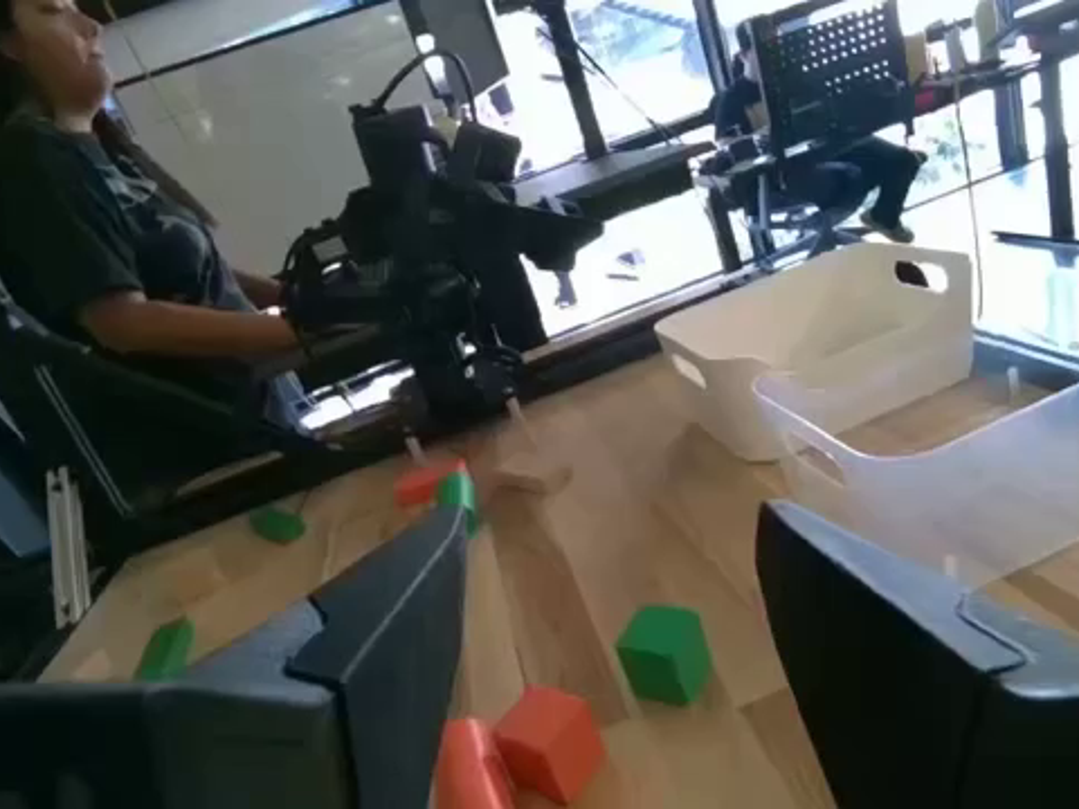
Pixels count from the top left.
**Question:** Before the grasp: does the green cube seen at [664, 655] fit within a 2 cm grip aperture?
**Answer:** nope

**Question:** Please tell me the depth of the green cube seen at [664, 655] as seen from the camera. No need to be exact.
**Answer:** About 32 cm from the camera.

